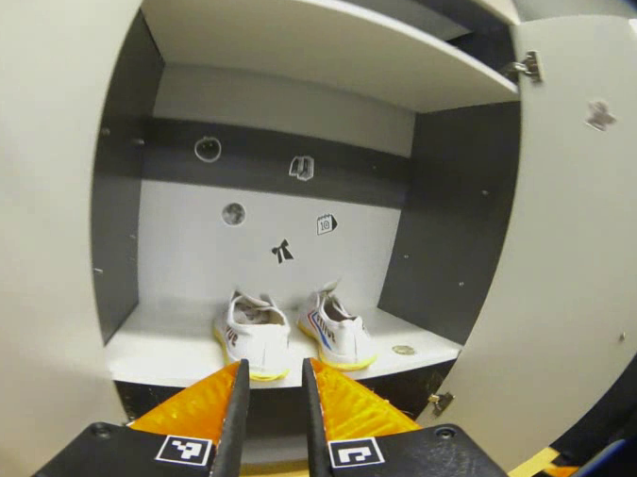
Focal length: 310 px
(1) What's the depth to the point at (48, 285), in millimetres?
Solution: Roughly 153 mm.
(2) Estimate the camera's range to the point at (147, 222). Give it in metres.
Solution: Roughly 0.453 m from the viewpoint.
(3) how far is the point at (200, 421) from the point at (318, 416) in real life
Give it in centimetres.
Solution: Around 4.4 cm, point to point.
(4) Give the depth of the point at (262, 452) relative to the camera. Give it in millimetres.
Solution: Somewhere near 343 mm.
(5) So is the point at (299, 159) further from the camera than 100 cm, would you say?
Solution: no
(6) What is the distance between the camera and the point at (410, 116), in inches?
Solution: I'd say 22.0 in.
